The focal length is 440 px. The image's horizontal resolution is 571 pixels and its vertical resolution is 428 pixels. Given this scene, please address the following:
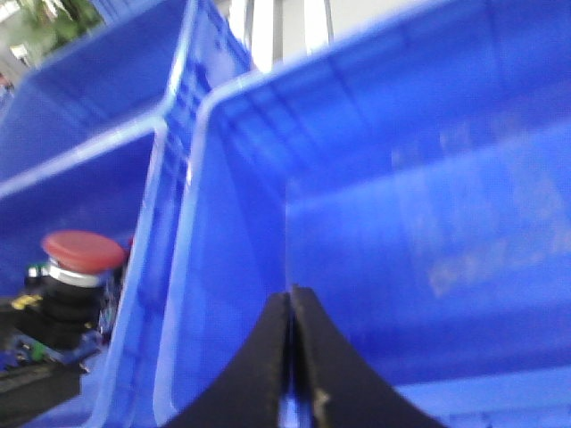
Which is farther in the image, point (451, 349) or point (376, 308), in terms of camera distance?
point (376, 308)

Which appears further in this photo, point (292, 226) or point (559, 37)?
point (292, 226)

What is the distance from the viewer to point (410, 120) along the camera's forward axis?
480 mm

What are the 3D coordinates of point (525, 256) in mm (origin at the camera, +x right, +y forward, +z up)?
(211, 384, -45)

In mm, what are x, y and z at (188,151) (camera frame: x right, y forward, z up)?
(-110, 513, 62)

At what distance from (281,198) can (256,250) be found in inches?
4.31

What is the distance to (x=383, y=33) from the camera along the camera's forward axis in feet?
1.286

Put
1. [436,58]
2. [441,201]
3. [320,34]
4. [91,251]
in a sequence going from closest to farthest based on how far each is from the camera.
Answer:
[91,251] < [436,58] < [441,201] < [320,34]

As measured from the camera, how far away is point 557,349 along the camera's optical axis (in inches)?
13.35

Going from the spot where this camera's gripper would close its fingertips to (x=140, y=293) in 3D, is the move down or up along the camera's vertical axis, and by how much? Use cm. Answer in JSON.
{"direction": "down", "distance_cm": 4.4}

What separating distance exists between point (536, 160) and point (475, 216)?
0.077 m

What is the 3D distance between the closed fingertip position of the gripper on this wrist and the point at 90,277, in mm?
143

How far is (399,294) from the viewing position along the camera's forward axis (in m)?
0.421

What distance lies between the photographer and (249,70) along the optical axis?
0.741 meters

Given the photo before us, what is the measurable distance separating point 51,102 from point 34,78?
0.052m

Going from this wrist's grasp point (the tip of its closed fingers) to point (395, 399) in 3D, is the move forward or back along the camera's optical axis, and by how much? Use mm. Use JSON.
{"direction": "back", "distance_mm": 49}

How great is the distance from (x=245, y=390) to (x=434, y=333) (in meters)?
0.357

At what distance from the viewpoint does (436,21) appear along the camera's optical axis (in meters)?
0.383

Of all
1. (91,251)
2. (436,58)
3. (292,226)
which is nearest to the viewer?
(91,251)

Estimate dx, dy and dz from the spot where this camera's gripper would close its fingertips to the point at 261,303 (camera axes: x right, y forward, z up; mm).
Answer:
(-23, 312, -65)

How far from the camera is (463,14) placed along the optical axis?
378 millimetres

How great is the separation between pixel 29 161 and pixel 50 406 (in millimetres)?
685

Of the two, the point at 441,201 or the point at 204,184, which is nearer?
the point at 204,184

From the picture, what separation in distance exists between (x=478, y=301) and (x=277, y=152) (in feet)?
0.876

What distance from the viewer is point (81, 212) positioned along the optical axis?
2.061 feet

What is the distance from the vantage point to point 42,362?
0.725 ft

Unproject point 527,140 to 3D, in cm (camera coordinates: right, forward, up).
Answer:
(24.0, 43.5, 6.2)
